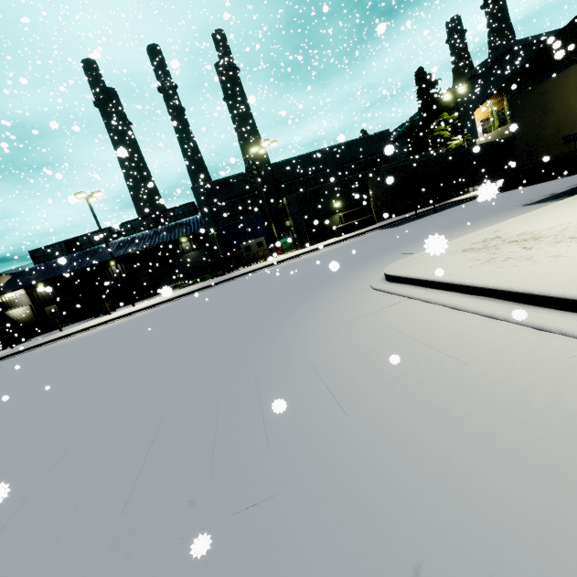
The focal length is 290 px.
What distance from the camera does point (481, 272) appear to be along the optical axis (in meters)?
4.92

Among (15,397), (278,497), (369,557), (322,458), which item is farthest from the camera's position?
(15,397)

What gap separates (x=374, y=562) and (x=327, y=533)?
1.07 ft

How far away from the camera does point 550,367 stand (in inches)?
105

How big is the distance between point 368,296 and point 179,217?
41.4 m

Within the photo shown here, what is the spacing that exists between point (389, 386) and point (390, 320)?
1.90 m

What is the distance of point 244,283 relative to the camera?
18.0 m

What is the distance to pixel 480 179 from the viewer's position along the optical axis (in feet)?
72.1

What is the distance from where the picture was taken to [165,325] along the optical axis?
40.0ft

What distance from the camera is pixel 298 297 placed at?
8953mm

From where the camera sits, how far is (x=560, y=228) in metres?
6.06

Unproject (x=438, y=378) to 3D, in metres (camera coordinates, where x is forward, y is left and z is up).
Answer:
(3.04, -1.56, -0.93)

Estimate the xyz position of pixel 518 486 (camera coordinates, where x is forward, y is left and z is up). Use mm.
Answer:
(1780, -1395, -1207)

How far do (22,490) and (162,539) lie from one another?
2.61 metres

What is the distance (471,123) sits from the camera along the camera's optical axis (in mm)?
46882

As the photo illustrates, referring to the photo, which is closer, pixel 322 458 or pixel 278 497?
pixel 278 497

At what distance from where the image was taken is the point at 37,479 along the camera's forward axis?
3631 millimetres

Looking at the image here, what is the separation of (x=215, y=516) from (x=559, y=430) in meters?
2.59

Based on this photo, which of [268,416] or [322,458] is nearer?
[322,458]

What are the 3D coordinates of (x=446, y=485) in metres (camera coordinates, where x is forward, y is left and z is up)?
(1.93, -1.04, -1.30)

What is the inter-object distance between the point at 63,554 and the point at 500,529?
10.6 feet

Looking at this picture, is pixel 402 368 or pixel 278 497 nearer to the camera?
pixel 278 497

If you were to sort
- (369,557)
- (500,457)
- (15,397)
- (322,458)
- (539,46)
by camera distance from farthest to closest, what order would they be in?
(539,46), (15,397), (322,458), (500,457), (369,557)
